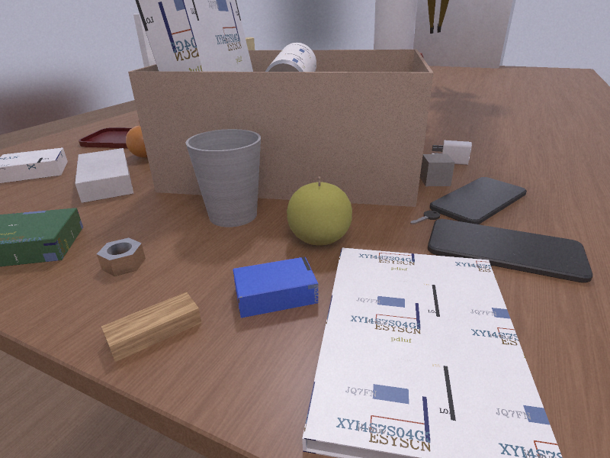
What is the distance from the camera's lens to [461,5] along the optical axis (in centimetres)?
154.4

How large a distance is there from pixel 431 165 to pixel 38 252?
508 mm

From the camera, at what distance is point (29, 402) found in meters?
1.354

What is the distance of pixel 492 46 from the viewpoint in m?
1.561

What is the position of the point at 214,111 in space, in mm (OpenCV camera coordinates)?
(-118, -153, 517)

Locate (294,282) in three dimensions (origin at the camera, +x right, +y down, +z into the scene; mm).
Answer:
(-9, 48, 355)

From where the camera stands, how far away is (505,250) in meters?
0.422

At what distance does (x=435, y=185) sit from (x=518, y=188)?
0.111 metres

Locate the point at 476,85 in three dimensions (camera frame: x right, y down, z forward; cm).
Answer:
(55.9, -46.7, 128.6)

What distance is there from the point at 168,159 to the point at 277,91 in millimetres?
188

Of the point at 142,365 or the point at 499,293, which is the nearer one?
the point at 142,365

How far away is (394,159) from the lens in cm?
50.8

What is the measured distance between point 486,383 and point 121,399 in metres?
0.260

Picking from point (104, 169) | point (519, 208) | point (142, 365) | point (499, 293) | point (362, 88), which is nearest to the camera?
point (142, 365)

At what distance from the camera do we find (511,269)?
1.331 ft

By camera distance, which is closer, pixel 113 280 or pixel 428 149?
pixel 113 280

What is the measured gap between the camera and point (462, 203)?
20.56 inches

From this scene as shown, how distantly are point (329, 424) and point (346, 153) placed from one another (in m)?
0.349

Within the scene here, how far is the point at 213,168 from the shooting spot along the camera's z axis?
1.468 ft

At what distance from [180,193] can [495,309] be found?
1.462ft

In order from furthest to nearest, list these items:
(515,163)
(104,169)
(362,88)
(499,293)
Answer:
(515,163) → (104,169) → (362,88) → (499,293)

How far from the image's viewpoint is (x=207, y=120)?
0.524 meters

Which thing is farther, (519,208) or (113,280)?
(519,208)
